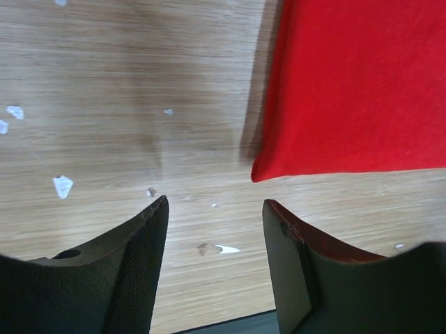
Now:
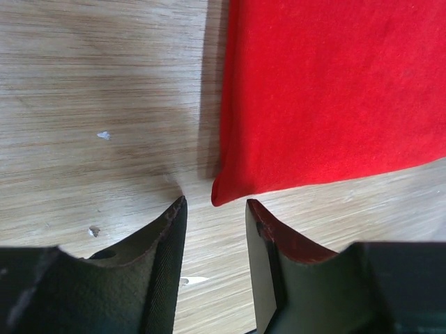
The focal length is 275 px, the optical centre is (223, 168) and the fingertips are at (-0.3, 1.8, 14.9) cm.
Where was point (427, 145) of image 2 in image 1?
out of view
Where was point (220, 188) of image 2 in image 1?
[259, 168]
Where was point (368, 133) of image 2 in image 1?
[404, 128]
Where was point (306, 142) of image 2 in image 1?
[341, 131]
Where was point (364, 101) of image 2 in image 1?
[402, 97]
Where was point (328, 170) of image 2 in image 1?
[361, 160]
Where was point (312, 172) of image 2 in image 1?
[345, 161]
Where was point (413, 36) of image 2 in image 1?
out of view
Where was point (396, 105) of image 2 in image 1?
[436, 103]
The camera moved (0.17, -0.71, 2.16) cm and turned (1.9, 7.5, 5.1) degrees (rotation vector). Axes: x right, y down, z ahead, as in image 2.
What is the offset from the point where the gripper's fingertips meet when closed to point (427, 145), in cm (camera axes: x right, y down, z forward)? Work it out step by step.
In image 1: out of view, so can't triangulate
Estimated depth ≈ 19.5 cm
Right of the camera ≈ 14.7 cm
Down from the camera ≈ -1.7 cm
Offset = (right, down, depth) - fingertips = (14.7, -1.7, 19.5) - (-0.3, 1.8, 14.9) = (15.0, -3.5, 4.6) cm
If I closed now, would that point be between the fingertips? no
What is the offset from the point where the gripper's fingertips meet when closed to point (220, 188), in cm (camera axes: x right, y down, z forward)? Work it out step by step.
In image 1: (259, 168)
Lens distortion: small, but the parallax is too slight for a reliable depth
Estimated depth ≈ 14.1 cm
Right of the camera = (x - centre x) · depth / focal length = (220 - 223) · 14.1 / 275 = -0.2 cm
Down from the camera = (y - centre y) · depth / focal length = (188 - 168) · 14.1 / 275 = 1.0 cm
Offset = (right, down, depth) - fingertips = (-0.2, 1.0, 14.1) - (-0.3, 1.8, 14.9) = (0.1, -0.8, -0.8) cm
If I closed now, would that point be between the fingertips? maybe
